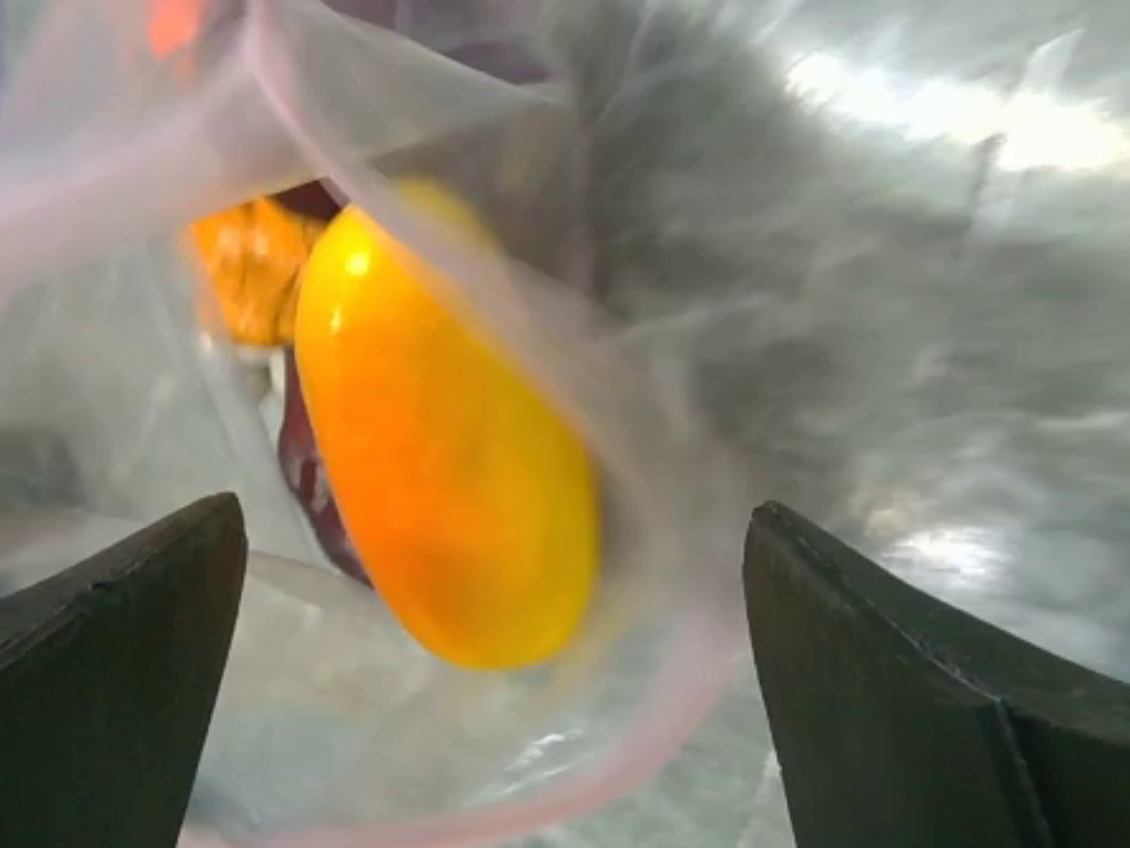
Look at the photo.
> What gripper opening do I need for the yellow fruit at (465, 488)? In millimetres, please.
About 56 mm.
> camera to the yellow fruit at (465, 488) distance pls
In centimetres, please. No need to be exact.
About 23 cm.
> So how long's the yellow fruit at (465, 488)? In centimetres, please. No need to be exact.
About 10 cm.
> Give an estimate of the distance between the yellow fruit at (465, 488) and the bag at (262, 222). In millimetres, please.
About 117 mm.
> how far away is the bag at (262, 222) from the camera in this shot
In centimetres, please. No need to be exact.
About 29 cm.
